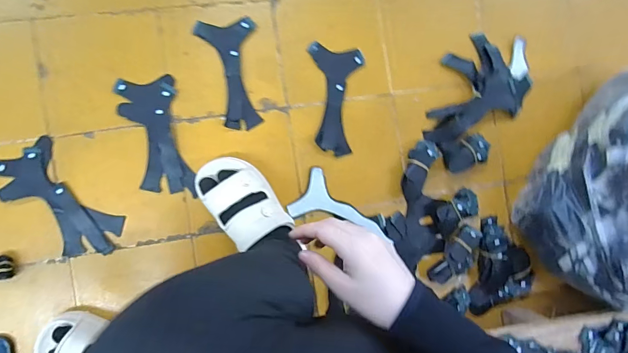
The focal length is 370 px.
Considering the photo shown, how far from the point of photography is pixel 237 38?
2.133 feet

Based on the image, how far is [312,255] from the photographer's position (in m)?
0.360

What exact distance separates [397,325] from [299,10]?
566mm

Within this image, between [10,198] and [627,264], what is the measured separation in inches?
37.22

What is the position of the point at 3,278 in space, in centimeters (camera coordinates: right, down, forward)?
(-48.9, 16.1, 58.0)

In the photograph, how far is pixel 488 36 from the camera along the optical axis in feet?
2.357

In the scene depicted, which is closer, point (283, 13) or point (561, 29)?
point (283, 13)

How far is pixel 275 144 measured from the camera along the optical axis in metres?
0.659

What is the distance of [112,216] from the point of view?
62.1cm

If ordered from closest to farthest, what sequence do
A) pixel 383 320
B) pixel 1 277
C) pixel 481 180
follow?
pixel 383 320, pixel 1 277, pixel 481 180

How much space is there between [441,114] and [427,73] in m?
0.085

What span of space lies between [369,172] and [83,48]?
536 mm

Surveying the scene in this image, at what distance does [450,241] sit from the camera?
67.5cm

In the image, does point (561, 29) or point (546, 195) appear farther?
point (561, 29)

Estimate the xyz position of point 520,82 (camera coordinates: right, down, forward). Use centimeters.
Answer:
(40.4, -18.4, 72.0)

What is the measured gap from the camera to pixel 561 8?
0.753 meters

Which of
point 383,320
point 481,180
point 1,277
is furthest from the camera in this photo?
point 481,180

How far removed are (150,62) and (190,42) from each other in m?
0.074

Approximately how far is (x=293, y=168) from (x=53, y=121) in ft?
1.338

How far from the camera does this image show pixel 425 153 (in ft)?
2.160

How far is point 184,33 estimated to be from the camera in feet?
2.081

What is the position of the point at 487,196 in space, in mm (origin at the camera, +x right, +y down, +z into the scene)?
(336, 38, 711)
